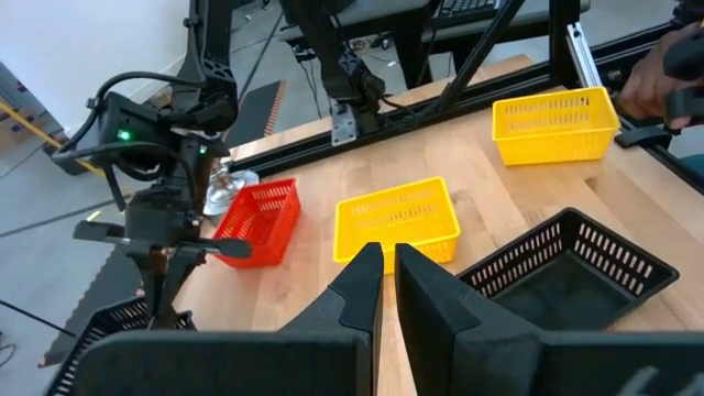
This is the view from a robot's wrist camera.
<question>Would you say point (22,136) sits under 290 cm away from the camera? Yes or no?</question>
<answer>No</answer>
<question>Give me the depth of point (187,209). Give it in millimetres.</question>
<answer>Maybe 381 mm.</answer>
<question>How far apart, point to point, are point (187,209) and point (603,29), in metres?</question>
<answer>It's about 3.282 m.</answer>
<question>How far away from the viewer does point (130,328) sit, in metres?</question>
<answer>Around 0.483 m.</answer>
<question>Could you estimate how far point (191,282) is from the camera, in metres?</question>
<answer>0.574 m from the camera.</answer>
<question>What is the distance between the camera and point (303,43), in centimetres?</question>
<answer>Roughly 106.7 cm from the viewpoint.</answer>
